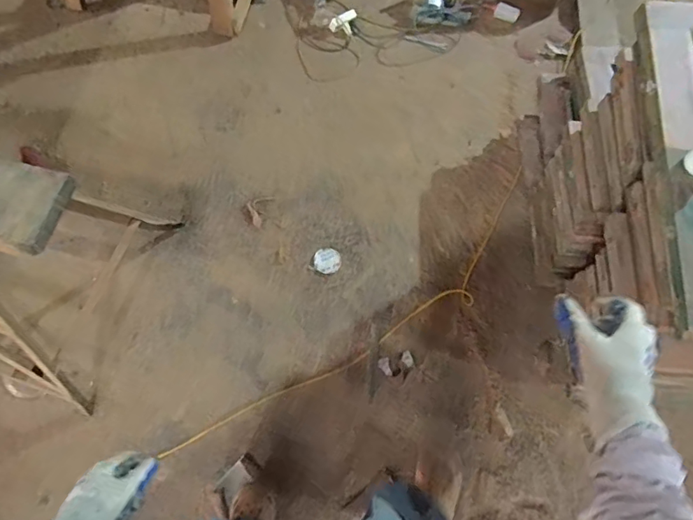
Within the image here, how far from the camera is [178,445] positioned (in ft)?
4.47

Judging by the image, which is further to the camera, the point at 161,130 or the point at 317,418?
the point at 161,130

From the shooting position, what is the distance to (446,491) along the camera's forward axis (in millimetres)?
1287

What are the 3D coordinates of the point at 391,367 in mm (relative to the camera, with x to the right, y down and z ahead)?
(135, 326, 1465)

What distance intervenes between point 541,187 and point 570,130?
0.26 metres

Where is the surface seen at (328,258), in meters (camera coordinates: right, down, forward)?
(-0.058, -0.005, 1.562)

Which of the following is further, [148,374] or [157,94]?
[157,94]

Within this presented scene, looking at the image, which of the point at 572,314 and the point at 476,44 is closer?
the point at 572,314

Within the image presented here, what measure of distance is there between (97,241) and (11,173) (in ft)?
2.31

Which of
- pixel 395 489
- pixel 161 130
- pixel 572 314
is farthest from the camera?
pixel 161 130

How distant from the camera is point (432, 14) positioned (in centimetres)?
195.3

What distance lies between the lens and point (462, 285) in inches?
61.42

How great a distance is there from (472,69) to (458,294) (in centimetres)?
93.1

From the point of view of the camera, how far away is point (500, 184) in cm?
171.0

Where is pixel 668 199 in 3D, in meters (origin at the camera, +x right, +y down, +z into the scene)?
(0.561, -0.106, 0.862)

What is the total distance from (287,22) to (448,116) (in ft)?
2.42

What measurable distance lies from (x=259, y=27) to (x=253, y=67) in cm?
19.8

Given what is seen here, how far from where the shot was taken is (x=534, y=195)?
1.52 metres

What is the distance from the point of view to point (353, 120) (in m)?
1.76

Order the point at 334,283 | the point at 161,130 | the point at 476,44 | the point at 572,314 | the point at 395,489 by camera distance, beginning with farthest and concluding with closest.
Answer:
the point at 476,44 > the point at 161,130 > the point at 334,283 > the point at 395,489 > the point at 572,314

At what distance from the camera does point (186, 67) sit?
71.27 inches

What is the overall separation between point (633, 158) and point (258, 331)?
42.17 inches

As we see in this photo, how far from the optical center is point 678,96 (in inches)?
35.24
